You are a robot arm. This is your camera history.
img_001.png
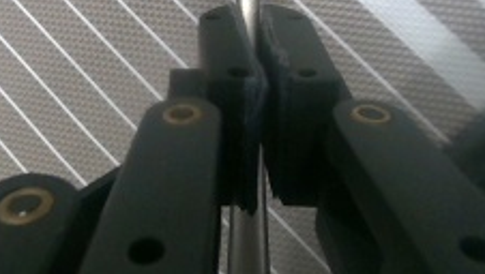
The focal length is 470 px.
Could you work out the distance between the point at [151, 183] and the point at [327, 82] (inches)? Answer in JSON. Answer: {"result_in": 1.5}
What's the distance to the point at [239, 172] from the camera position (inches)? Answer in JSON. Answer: {"result_in": 3.6}
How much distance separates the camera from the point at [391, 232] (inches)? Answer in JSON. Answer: {"result_in": 2.5}
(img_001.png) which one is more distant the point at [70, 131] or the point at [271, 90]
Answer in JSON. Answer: {"result": "point at [70, 131]"}
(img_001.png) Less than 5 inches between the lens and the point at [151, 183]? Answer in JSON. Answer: {"result": true}
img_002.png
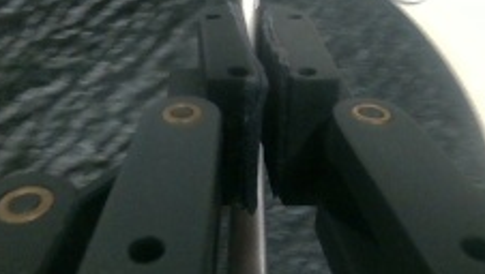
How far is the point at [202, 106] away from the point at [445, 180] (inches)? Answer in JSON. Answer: {"result_in": 1.6}
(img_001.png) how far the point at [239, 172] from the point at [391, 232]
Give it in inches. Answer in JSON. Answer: {"result_in": 1.4}
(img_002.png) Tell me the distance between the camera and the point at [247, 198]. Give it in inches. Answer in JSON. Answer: {"result_in": 3.7}
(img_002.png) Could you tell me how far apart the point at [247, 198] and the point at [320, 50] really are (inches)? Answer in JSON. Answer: {"result_in": 1.3}
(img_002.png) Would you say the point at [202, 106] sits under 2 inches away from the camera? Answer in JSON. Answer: {"result": false}
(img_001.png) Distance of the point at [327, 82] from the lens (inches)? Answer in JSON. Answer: {"result_in": 3.3}
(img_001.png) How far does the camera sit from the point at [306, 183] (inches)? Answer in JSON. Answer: {"result_in": 3.6}
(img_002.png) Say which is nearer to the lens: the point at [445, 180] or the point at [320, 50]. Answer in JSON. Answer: {"result": "point at [445, 180]"}
